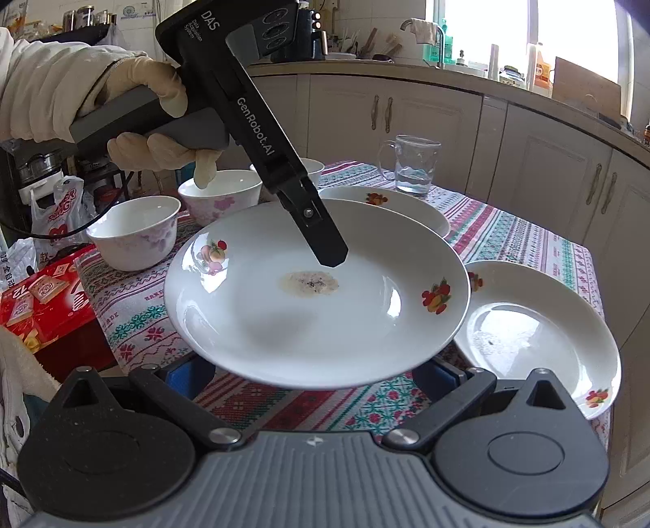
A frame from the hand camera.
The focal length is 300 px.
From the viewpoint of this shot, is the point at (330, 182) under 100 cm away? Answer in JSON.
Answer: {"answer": true}
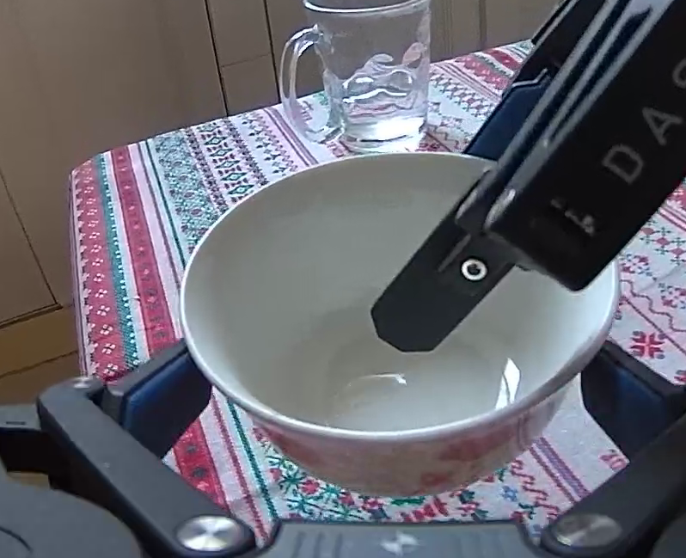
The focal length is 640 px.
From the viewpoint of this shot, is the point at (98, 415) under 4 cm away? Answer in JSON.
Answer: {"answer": false}
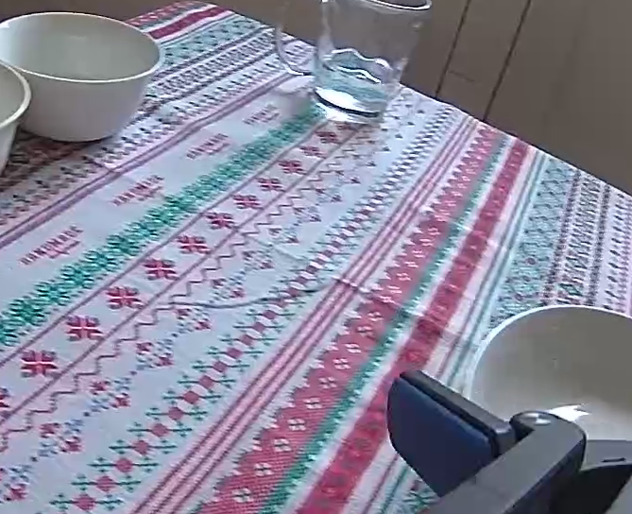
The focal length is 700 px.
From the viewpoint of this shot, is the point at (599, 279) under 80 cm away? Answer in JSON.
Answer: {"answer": true}
